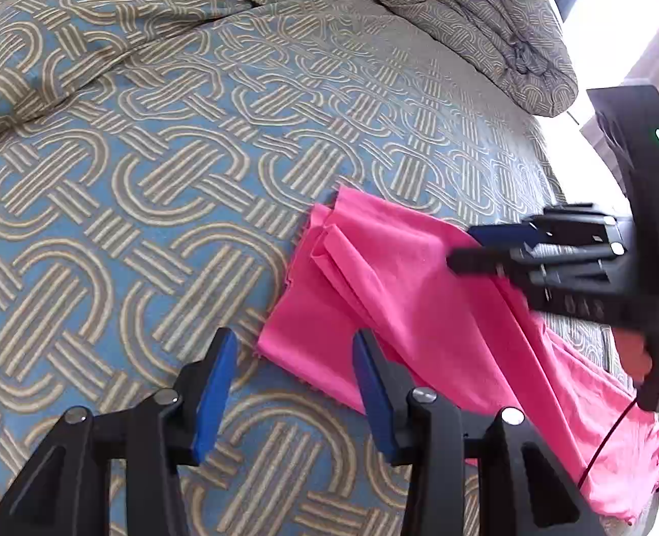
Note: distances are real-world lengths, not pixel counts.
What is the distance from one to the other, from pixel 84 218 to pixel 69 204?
0.014m

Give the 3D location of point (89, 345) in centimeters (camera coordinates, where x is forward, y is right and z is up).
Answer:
(9.9, -9.8, -3.3)

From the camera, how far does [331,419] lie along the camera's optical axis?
0.129 meters

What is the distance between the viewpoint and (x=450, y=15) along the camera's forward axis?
0.527 meters

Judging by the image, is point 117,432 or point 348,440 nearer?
point 117,432

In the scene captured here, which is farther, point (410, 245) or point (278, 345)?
point (410, 245)

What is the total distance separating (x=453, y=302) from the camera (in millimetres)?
183

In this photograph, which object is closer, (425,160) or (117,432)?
(117,432)

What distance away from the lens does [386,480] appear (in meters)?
0.122

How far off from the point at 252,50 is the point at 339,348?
285mm

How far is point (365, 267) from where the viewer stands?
16.0 cm

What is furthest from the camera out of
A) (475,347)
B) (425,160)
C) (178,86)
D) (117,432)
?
(425,160)

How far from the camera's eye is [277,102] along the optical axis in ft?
0.732

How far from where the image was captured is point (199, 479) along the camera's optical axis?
0.094m

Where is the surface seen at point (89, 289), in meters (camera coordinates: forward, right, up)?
(0.109, -0.105, -0.011)

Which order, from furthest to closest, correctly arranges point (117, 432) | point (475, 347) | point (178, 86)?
1. point (178, 86)
2. point (475, 347)
3. point (117, 432)

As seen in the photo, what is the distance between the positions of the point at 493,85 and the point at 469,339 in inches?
26.70

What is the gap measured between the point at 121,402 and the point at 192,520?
0.185ft

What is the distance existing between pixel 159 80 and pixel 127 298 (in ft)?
0.585

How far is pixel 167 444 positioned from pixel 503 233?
217mm

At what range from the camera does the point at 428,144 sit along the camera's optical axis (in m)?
0.283

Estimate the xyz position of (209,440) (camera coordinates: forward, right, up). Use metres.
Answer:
(0.070, -0.031, -0.047)

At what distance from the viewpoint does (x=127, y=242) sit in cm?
12.7
